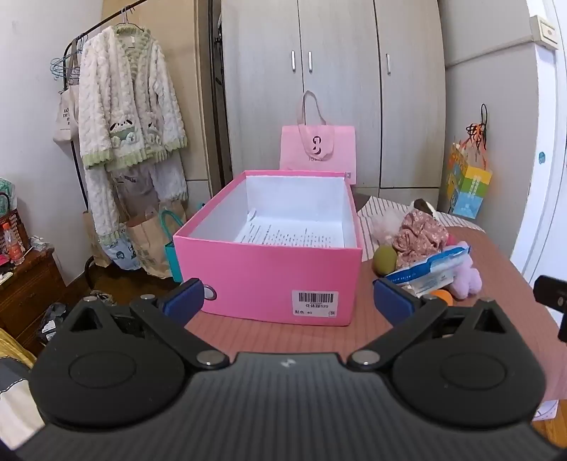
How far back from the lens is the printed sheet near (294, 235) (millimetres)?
490 millimetres

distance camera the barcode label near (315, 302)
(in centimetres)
27.3 centimetres

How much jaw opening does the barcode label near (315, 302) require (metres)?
0.051 metres

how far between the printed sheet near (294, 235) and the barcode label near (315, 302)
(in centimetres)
22.4 centimetres

